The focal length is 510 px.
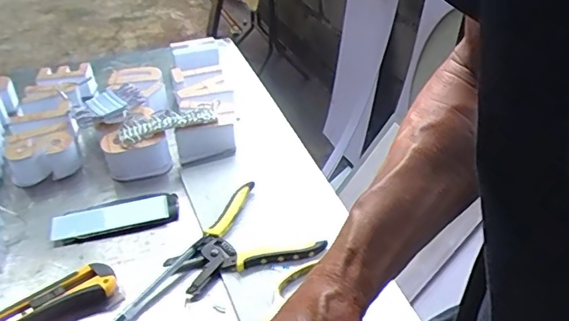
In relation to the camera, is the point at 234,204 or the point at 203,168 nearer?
the point at 234,204

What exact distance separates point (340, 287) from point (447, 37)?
1.33 meters

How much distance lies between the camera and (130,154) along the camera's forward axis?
26.70 inches

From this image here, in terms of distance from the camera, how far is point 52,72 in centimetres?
85.5

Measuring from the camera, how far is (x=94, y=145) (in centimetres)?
70.1

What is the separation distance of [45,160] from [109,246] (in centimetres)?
17.7

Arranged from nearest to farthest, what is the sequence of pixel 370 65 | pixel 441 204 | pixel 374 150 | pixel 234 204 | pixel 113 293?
1. pixel 441 204
2. pixel 113 293
3. pixel 234 204
4. pixel 374 150
5. pixel 370 65

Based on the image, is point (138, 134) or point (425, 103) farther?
point (138, 134)

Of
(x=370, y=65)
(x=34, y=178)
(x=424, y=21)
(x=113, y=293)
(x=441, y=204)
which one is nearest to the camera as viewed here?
(x=441, y=204)

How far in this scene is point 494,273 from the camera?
28.1cm

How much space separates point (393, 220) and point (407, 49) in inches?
56.42

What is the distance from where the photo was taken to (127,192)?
0.67 meters

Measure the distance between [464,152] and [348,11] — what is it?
5.907ft

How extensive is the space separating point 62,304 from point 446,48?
4.188 feet

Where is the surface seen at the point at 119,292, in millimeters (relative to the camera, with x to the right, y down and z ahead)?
(-171, 137, 533)

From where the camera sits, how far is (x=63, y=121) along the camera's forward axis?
0.73 metres

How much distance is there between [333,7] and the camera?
2204mm

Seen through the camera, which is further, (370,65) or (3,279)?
(370,65)

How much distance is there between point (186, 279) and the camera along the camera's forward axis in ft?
1.81

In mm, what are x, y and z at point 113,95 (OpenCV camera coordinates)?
(-254, -97, 761)

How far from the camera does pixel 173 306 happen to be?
1.715 ft

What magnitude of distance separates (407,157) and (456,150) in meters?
0.04

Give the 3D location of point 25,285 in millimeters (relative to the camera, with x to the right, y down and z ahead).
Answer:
(-284, 137, 561)
